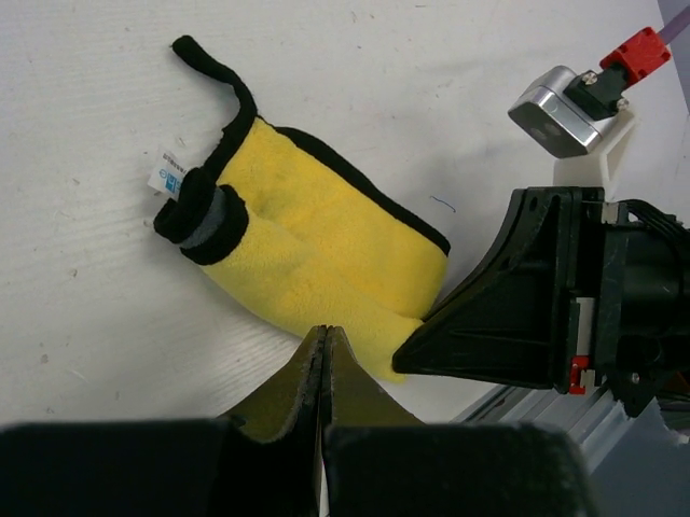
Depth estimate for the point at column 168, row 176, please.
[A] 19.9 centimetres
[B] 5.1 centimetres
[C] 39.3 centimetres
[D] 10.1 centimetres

[A] 19.9 centimetres

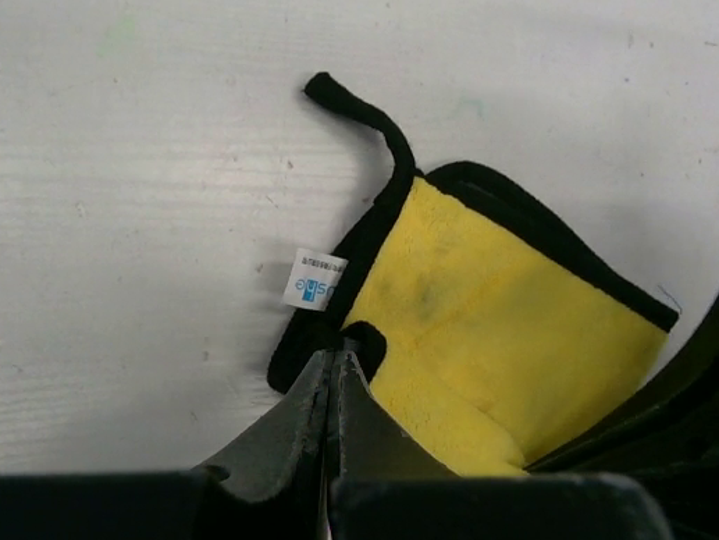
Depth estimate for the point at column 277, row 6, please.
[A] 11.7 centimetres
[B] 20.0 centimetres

[B] 20.0 centimetres

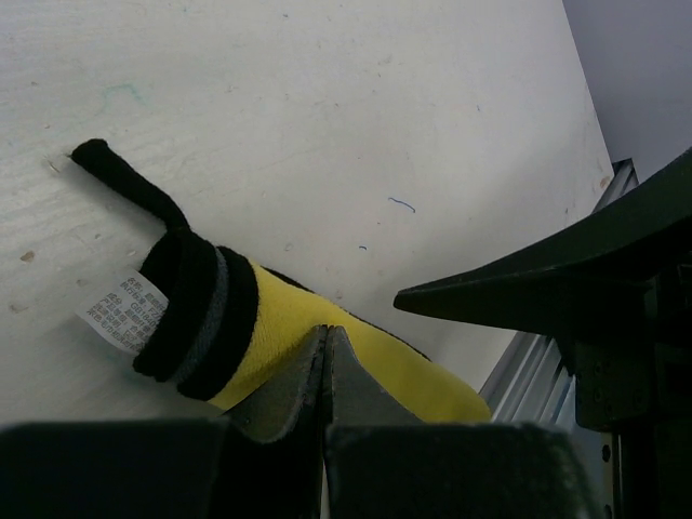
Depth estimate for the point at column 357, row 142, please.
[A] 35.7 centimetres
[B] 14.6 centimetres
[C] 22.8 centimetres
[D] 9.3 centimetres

[C] 22.8 centimetres

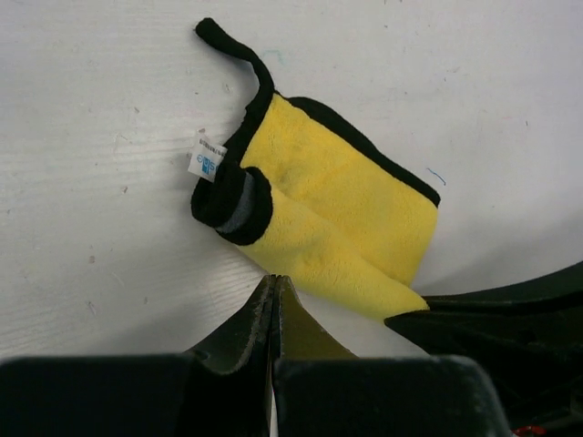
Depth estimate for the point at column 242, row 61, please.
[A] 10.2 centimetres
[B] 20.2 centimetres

[B] 20.2 centimetres

